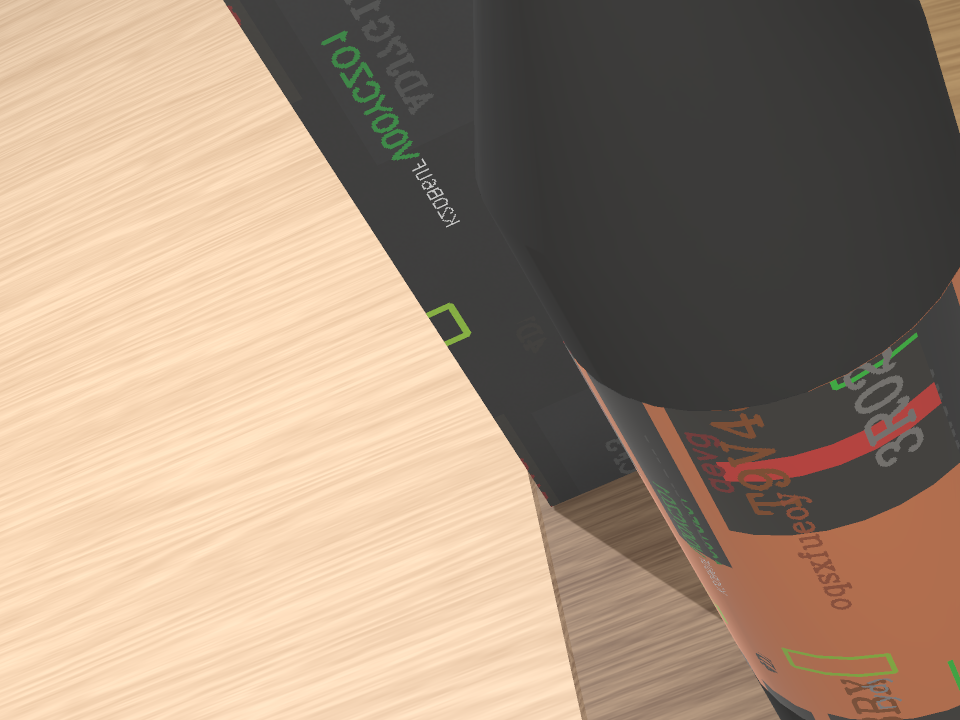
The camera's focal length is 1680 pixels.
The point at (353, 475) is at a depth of 1.54 meters.
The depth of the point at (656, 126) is 0.24 meters.
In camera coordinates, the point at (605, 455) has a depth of 0.47 meters.
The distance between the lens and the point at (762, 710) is 0.41 meters.
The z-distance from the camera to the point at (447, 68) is 0.38 meters.
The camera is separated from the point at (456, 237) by 0.41 meters.
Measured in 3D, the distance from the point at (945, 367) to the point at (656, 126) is 0.07 meters.
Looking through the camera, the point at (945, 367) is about 0.28 meters away.
